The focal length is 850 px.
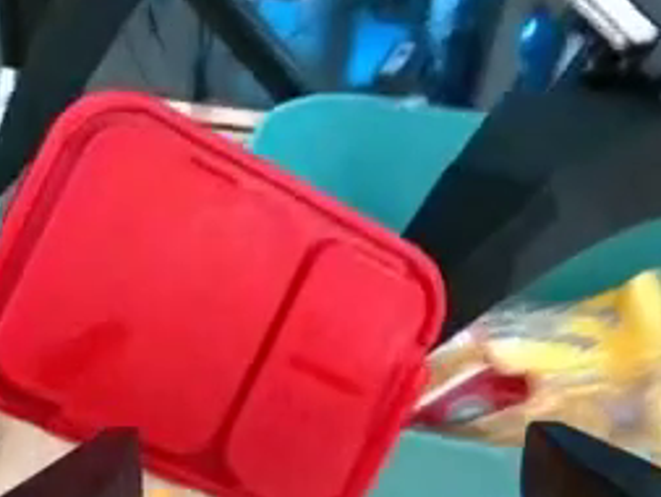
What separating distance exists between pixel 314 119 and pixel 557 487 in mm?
346

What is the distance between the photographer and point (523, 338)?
400mm

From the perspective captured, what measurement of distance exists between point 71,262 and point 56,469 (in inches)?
1.31

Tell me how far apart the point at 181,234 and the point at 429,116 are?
13.54 inches

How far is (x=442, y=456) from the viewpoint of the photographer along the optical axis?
33.8cm

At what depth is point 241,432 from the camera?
0.123 metres

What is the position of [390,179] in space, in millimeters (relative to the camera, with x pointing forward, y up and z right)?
(462, 36, 31)

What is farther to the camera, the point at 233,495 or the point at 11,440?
the point at 11,440

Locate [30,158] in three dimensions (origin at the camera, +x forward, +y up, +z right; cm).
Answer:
(12.7, 1.4, -4.6)

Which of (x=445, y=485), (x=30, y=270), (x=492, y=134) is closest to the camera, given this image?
(x=30, y=270)

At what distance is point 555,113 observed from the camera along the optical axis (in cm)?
16.5

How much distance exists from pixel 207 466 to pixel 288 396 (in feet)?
0.052

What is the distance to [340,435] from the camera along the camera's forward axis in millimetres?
128

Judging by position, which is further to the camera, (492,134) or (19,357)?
(492,134)

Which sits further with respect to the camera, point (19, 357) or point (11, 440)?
point (11, 440)

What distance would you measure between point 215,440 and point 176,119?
0.046 meters

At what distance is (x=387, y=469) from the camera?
1.148 ft

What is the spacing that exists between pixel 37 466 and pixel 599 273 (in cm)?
30.5

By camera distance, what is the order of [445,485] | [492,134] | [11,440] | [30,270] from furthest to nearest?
[11,440] → [445,485] → [492,134] → [30,270]

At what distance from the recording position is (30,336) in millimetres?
112

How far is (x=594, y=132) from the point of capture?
14.9cm

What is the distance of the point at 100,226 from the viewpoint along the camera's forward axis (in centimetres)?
11.3

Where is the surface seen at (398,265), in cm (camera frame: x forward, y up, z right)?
(13.1, -0.3, 1.0)
